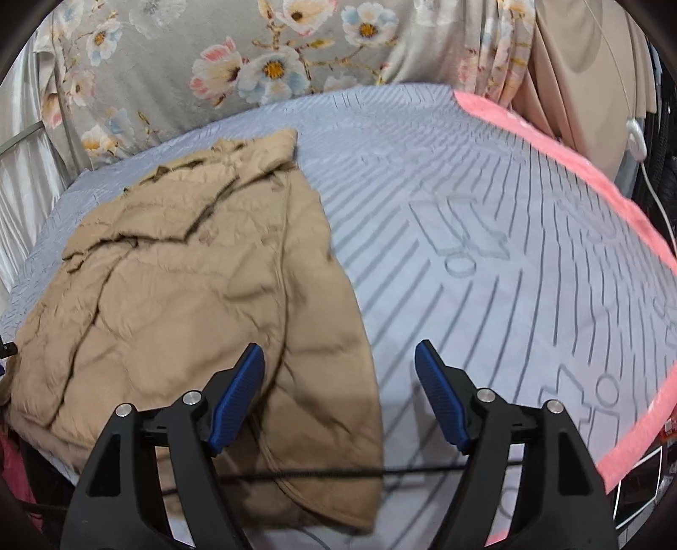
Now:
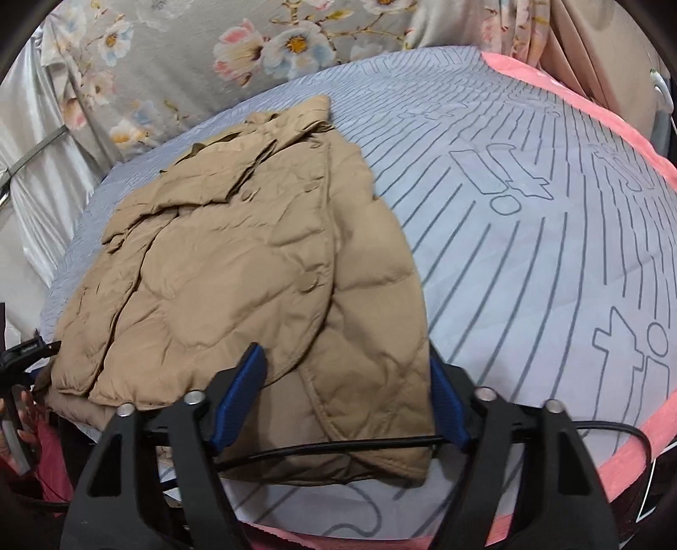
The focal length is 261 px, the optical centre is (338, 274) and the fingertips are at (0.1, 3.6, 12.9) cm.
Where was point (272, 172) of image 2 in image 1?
[232, 213]
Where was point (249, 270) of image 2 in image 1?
[203, 323]
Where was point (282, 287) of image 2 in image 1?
[235, 346]
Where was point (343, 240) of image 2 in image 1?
[295, 301]
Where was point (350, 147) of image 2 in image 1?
[310, 195]
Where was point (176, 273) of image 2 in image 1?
[134, 313]
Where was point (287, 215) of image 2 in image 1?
[242, 267]
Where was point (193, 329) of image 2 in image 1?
[150, 378]
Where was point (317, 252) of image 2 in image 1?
[269, 312]
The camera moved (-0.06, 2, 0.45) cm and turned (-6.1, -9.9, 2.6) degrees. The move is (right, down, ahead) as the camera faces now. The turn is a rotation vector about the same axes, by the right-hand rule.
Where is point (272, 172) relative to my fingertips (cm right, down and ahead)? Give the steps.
In image 1: (232, 213)
Lens distortion: too large to triangulate
Estimated depth ≈ 23.0 cm
Right of the camera ≈ -6.3 cm
Down from the camera ≈ -9.7 cm
From the fingertips = (right, down, depth) - fingertips = (-6.3, -9.7, 23.0) - (0.1, 3.6, 12.9) = (-6.4, -13.3, 10.1) cm
Is that point where the fingertips would close? no
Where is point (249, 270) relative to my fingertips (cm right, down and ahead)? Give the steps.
In image 1: (203, 323)
Lens distortion: too large to triangulate
Estimated depth ≈ 15.2 cm
Right of the camera ≈ -5.4 cm
Down from the camera ≈ -0.2 cm
From the fingertips = (right, down, depth) - fingertips = (-5.4, -0.2, 15.2) - (0.1, 3.6, 12.9) = (-5.5, -3.8, 2.3) cm
Is that point where the fingertips would close? no
